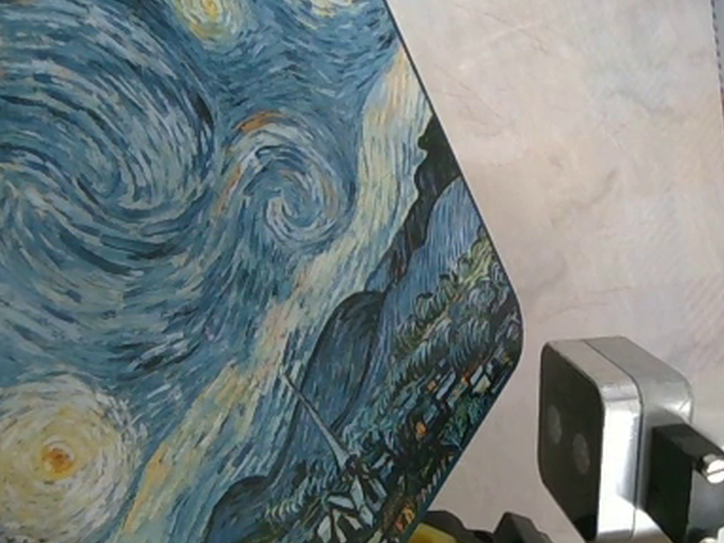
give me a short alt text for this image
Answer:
Starry Night print beside metal gripper part
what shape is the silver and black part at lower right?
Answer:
Blocky with rounded corners
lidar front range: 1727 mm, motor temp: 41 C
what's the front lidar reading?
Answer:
The front lidar reads 1727 mm.
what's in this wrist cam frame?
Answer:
A flat item printed with a swirling Starry Night-style painting lies on a pale mottled surface, with a silver and black metal block at the lower right.
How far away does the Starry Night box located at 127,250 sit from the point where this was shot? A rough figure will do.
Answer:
0.11 m
